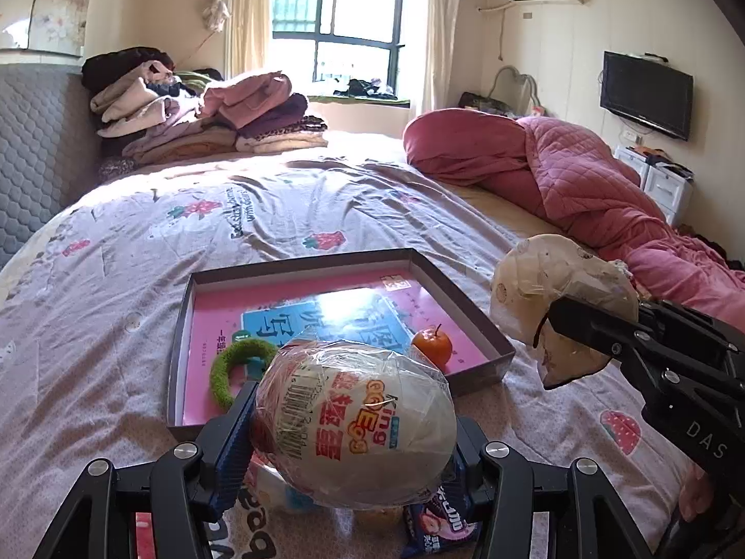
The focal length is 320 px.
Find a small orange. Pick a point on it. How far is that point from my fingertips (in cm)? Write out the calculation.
Where the fingertips would meet: pixel (344, 388), depth ≈ 13.1 cm
Small orange: pixel (434, 343), depth ≈ 27.6 cm
Forward = object depth - fingertip depth = 27.6 - 13.1 = 14.5 cm
Right of the fingertips ≈ 8.0 cm
Down from the fingertips ≈ 0.0 cm
Straight-line distance = sqrt(forward^2 + right^2 + down^2) = sqrt(14.5^2 + 8.0^2 + 0.0^2) = 16.6 cm
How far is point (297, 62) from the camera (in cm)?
261.5
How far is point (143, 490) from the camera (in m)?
0.060
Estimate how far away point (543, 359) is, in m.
0.135
